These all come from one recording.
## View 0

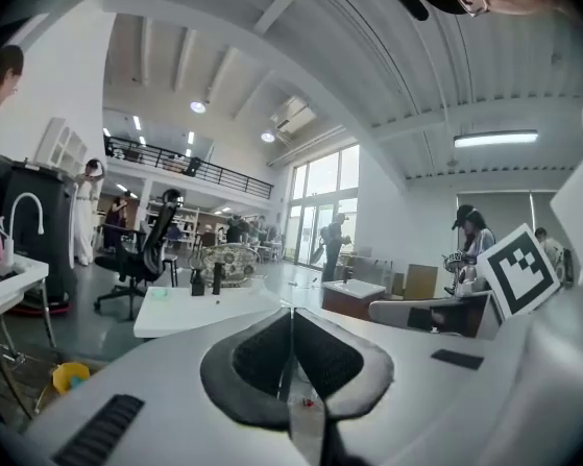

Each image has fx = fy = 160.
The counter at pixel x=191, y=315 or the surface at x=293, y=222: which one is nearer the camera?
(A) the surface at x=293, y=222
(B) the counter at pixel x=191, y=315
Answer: (B)
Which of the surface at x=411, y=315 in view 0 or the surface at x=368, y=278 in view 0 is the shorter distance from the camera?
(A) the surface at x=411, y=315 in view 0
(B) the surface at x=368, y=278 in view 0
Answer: (A)
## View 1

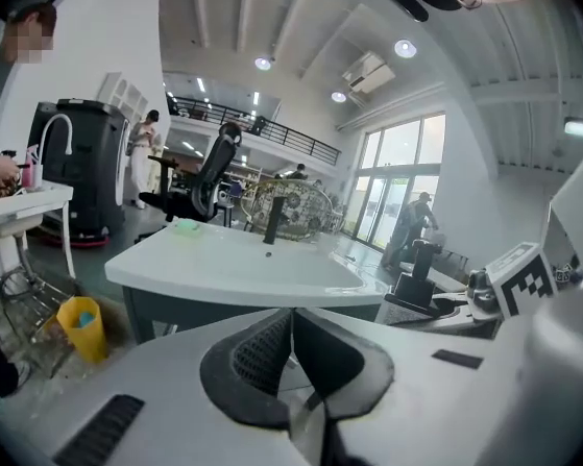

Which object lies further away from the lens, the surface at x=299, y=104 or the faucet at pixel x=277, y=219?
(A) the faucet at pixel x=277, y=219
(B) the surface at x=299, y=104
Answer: (B)
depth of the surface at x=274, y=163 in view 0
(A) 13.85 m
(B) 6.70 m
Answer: (B)
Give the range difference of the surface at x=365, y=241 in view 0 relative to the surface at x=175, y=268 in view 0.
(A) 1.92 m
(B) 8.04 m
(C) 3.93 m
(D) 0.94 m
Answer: (A)
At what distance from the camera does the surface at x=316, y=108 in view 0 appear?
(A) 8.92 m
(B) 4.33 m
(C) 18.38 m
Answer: (B)
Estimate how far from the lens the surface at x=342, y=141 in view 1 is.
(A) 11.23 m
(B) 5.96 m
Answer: (B)
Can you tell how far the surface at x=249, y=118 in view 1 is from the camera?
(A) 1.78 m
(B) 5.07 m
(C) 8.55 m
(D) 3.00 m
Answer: (B)
